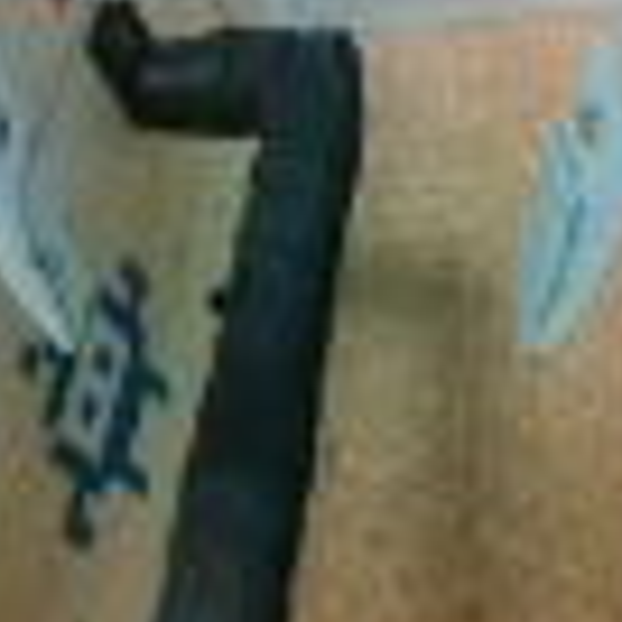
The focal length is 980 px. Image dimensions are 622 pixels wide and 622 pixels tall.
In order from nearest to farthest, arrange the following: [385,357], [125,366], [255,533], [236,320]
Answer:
[255,533], [236,320], [125,366], [385,357]

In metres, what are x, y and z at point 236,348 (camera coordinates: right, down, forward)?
(-0.019, 0.009, 0.244)

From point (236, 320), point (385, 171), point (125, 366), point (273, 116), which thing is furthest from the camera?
point (385, 171)

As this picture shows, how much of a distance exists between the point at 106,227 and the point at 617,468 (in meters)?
0.20

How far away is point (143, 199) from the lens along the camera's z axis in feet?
1.07

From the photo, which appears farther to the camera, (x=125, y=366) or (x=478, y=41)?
(x=478, y=41)

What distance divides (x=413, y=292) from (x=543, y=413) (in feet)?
0.26

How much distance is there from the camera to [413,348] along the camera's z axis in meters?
0.40

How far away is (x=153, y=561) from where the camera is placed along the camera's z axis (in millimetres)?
333

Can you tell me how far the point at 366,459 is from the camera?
1.271 ft

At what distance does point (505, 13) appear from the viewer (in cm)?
46.5

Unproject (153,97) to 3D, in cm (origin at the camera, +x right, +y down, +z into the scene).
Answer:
(-5.0, -6.8, 30.8)

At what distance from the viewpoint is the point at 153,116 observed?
31.3 cm

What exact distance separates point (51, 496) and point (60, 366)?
1.45 inches

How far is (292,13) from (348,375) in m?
0.16

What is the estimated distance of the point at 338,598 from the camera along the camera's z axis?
0.36 metres

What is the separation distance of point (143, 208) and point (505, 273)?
161mm

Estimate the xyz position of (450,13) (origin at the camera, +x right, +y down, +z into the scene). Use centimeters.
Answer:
(6.6, -14.1, 46.1)

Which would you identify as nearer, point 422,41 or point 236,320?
point 236,320

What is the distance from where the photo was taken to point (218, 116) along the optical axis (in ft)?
1.00

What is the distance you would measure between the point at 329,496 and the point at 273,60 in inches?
6.92

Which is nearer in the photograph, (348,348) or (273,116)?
(273,116)

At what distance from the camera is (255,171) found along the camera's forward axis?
0.888 feet
